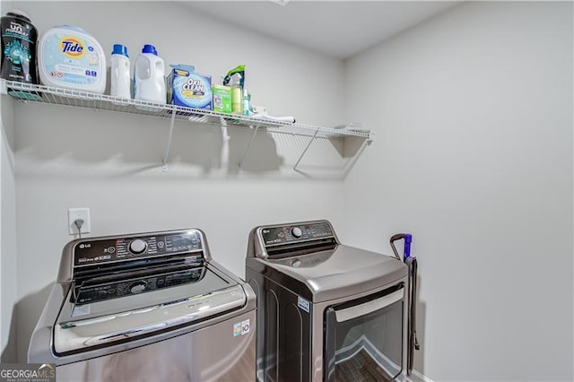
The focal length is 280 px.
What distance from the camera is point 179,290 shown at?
1.04 m

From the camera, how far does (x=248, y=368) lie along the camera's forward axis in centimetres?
105

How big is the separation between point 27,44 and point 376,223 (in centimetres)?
213

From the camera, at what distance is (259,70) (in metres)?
1.94

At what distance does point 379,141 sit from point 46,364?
2062 mm

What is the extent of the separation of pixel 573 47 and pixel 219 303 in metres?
1.83

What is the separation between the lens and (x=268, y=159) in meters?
2.00

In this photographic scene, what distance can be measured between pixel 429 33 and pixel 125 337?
2.19 metres

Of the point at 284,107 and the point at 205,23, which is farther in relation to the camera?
the point at 284,107

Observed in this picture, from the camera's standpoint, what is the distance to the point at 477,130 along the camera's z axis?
1.57 meters

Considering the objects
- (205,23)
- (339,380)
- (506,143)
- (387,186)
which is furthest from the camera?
(387,186)

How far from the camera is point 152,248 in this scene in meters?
1.32

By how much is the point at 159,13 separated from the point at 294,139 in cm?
111

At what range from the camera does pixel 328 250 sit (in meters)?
1.73

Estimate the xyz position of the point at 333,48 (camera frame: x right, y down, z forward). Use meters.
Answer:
(0.36, -1.10, 2.19)

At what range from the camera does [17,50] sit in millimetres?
1057

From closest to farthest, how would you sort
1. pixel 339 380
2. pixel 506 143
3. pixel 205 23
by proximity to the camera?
pixel 339 380 < pixel 506 143 < pixel 205 23

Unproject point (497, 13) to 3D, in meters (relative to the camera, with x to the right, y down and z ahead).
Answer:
(1.10, -0.93, 1.49)

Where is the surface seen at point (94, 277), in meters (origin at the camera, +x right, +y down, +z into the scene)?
(-0.80, 0.36, 1.18)

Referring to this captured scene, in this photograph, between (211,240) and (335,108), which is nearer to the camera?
(211,240)

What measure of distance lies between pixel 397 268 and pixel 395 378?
0.57m

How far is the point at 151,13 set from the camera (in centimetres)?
156
